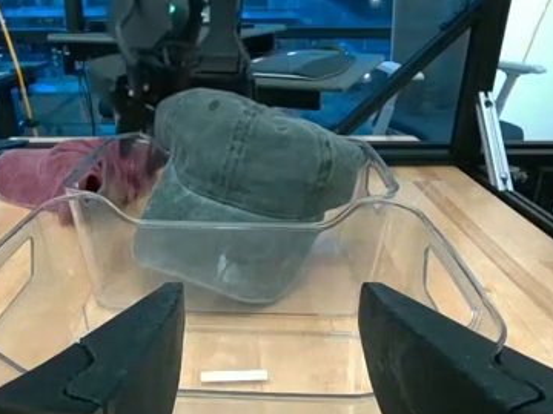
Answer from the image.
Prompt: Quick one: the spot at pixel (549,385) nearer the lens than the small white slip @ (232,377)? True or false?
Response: True.

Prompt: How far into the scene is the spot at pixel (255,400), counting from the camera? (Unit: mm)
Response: 316 millimeters.

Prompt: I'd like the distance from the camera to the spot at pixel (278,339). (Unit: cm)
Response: 37.3 centimeters.

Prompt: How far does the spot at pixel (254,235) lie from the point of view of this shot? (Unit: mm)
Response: 357 millimeters.

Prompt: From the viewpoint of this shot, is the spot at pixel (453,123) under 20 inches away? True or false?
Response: False.

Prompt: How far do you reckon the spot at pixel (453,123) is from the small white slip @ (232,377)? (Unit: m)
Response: 0.593 meters.

